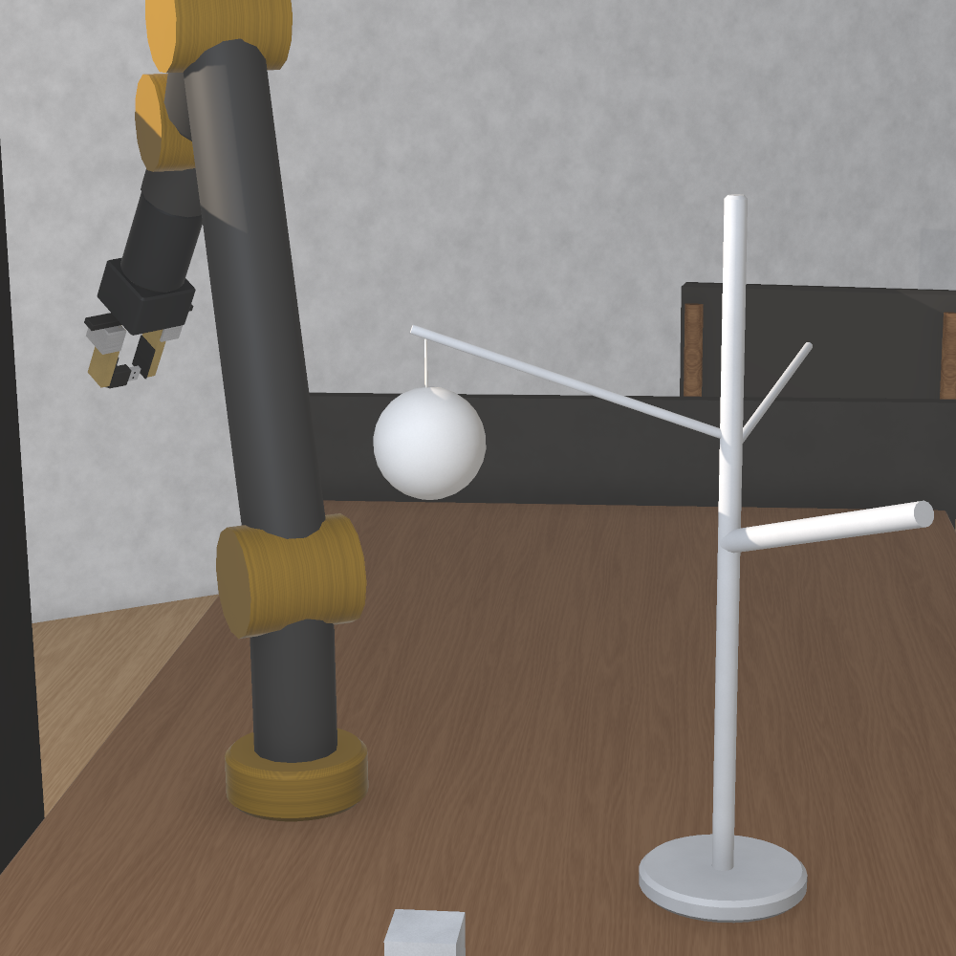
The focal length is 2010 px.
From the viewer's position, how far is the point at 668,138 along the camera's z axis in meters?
4.729

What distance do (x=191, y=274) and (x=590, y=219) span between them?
3.230 feet

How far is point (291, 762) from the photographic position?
4.399 ft

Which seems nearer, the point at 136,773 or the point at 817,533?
the point at 817,533

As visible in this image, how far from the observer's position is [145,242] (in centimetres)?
158.5

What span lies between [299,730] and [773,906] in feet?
1.118

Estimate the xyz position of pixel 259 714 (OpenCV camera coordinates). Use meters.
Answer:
(-0.146, 0.158, 1.344)

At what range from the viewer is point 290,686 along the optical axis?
1.328 meters

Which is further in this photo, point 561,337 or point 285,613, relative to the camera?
point 561,337

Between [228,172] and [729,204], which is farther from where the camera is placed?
[228,172]

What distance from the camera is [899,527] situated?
3.426ft

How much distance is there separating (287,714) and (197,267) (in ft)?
9.838

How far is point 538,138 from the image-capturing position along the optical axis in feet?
14.970

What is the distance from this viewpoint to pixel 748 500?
2127 millimetres

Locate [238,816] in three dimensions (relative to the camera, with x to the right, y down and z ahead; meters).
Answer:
(-0.160, 0.226, 1.342)

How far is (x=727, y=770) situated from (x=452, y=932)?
21.3 centimetres

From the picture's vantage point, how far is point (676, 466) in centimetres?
212.6
